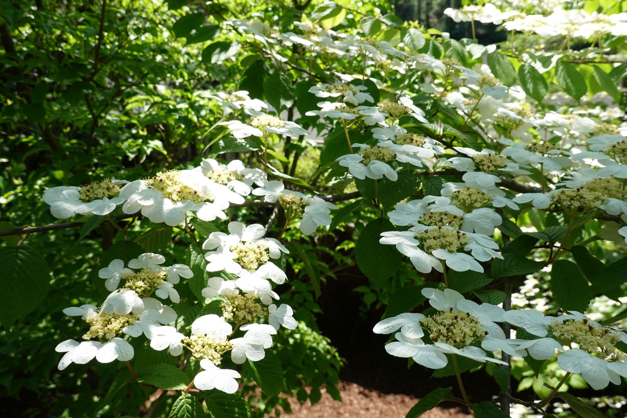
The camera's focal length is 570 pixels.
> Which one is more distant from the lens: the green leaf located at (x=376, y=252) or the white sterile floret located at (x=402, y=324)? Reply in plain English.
Looking at the green leaf located at (x=376, y=252) and the white sterile floret located at (x=402, y=324), the one further back is the green leaf.
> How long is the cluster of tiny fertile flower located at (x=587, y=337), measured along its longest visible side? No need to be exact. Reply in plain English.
The object referred to as the cluster of tiny fertile flower located at (x=587, y=337) is roughly 4cm long.
